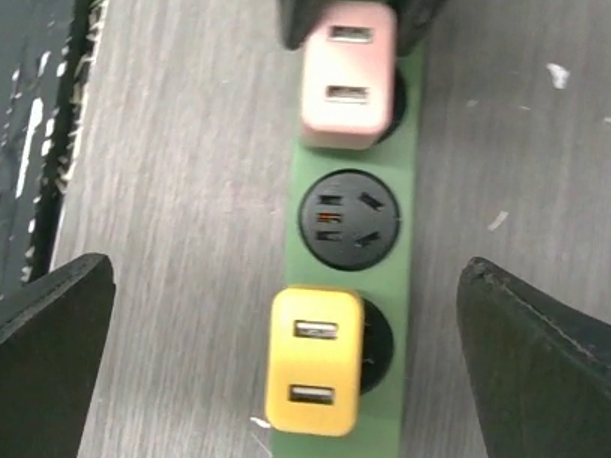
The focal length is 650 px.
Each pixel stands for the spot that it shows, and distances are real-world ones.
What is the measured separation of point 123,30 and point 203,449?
174 mm

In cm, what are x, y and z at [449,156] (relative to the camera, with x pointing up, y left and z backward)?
(2.9, -5.8, -26.2)

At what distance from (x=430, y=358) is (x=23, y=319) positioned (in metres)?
0.187

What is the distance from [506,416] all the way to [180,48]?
0.666ft

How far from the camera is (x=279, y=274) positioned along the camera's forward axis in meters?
0.263

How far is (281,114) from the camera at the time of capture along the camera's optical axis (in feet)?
0.866

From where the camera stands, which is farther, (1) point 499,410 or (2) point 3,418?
(1) point 499,410

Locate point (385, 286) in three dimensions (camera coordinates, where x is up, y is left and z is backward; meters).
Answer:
(-0.020, -0.028, -0.233)

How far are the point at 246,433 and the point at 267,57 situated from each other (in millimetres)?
152

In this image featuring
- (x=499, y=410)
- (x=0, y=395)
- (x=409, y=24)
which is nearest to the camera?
(x=0, y=395)

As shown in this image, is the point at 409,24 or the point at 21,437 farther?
the point at 409,24

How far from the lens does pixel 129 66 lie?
26.5cm

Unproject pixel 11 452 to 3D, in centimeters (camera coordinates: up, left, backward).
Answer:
(-3.4, 4.4, -9.8)

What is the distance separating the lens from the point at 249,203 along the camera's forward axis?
26.4 centimetres

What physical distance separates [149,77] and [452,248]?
0.467 feet

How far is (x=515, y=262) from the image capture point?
0.261 meters

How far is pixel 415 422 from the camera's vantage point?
0.855ft

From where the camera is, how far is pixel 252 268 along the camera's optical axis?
0.863 feet

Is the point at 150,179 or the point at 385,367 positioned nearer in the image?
the point at 385,367

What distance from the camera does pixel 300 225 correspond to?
234mm

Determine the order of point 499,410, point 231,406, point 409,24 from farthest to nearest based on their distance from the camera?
point 231,406
point 409,24
point 499,410

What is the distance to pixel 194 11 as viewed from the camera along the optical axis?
26.5cm

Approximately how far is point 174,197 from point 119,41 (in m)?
0.070
